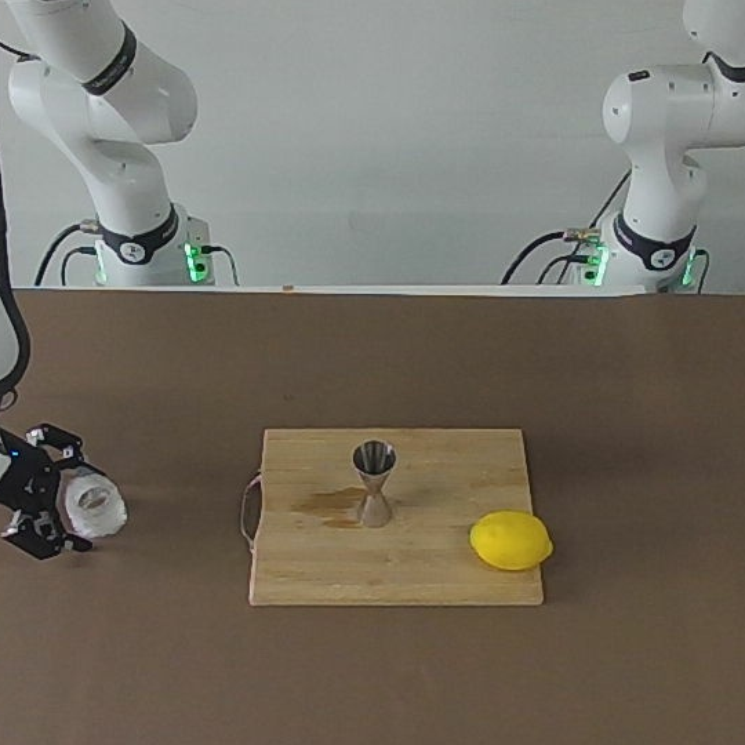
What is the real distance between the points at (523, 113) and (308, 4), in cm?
47.3
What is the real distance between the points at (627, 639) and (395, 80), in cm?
119.6
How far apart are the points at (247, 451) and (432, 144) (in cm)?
98.1
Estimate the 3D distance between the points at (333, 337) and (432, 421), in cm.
20.3
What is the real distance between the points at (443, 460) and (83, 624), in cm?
46.1
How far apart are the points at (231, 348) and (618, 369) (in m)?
0.539
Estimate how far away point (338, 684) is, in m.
0.902
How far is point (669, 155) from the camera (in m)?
1.161
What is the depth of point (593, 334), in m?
1.211
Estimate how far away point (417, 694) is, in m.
0.898
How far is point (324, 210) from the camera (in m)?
1.906
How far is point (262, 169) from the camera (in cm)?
181.2
